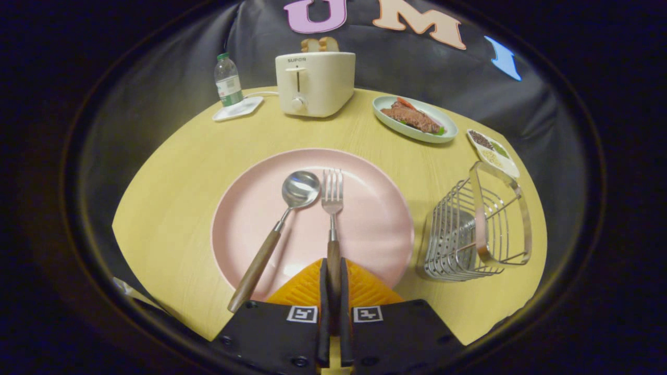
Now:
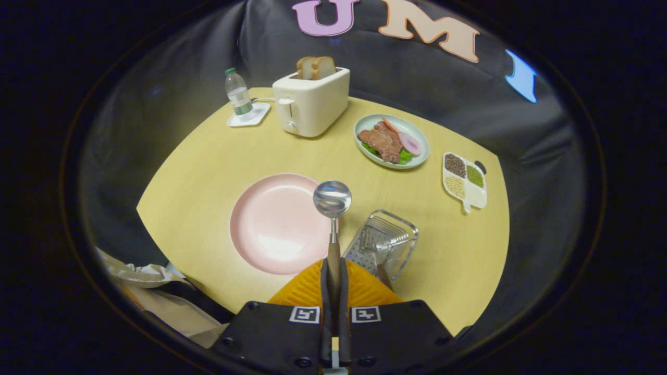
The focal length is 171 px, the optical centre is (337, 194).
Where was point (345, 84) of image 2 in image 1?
[353, 66]
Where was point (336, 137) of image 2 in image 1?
[353, 117]
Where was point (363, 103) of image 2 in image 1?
[368, 92]
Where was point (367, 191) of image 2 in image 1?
[414, 167]
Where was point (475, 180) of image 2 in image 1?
[502, 153]
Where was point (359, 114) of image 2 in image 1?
[370, 98]
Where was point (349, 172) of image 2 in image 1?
[383, 149]
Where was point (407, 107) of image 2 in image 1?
[409, 96]
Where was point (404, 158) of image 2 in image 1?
[439, 130]
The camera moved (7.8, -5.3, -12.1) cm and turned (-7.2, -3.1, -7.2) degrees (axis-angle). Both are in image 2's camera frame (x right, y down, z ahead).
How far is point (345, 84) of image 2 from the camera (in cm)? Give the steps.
Match in image 1: (353, 66)
Lens distortion: too large to triangulate
Depth ≈ 37.3 cm
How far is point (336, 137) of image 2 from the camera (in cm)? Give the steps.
Match in image 1: (353, 117)
Lens distortion: too large to triangulate
Depth ≈ 42.5 cm
